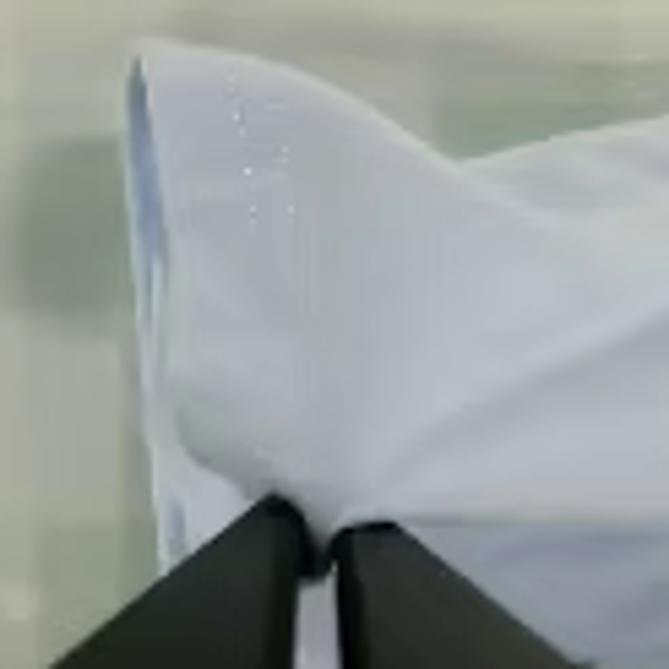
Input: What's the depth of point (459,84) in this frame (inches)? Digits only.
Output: 10.0
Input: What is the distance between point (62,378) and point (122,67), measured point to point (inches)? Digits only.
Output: 2.3
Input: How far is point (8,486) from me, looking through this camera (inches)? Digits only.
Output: 9.5
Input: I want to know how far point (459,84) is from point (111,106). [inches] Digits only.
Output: 2.6
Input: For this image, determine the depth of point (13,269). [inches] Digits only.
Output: 9.4
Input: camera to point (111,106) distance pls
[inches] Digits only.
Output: 9.5
